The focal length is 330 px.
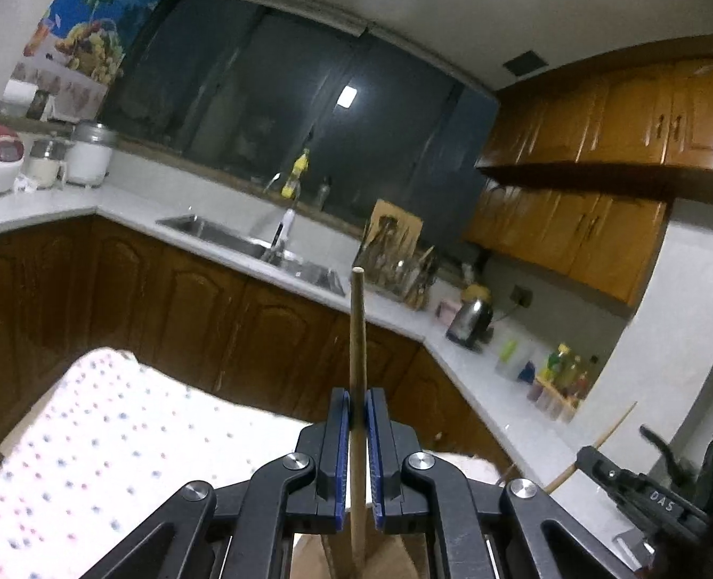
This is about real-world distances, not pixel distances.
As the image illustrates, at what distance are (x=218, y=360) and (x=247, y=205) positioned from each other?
798 mm

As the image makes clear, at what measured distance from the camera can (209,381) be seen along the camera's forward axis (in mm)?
1178

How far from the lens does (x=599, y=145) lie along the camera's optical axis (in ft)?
2.845

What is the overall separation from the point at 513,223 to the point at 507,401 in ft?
2.983

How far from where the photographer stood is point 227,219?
1550mm

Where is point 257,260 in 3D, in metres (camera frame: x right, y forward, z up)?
(-0.380, 1.224, 0.116)

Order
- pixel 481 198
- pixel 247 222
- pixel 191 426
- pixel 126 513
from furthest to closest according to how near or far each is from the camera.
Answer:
pixel 481 198 > pixel 247 222 > pixel 191 426 > pixel 126 513

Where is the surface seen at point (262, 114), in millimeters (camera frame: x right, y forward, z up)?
(-517, 1596, 988)

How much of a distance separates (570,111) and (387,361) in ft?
4.532

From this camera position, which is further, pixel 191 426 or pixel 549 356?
pixel 549 356

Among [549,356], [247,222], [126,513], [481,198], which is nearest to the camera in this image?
[126,513]

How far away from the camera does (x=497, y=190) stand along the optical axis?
66.30 inches

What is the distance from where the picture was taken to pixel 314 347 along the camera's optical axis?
122.2cm

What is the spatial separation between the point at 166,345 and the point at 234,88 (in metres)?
1.434

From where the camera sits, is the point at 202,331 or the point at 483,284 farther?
the point at 483,284

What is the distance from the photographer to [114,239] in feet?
3.175

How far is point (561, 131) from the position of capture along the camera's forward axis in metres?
1.097

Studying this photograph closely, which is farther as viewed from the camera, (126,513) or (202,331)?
(202,331)

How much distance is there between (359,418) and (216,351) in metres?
1.192

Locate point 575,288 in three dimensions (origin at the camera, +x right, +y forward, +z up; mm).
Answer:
(1012, 1274, 24)

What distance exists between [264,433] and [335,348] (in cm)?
83.2

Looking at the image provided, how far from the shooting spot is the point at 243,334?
1156 mm

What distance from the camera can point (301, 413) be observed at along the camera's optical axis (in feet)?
4.245
